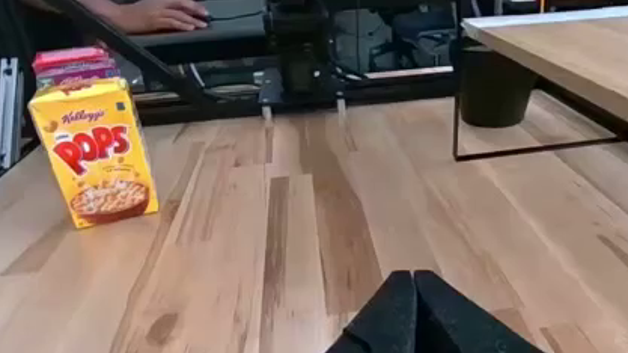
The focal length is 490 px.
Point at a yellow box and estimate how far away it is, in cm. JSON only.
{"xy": [85, 115], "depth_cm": 40.9}
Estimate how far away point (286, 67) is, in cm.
70.0
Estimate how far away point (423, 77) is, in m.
0.783
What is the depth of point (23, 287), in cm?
37.5
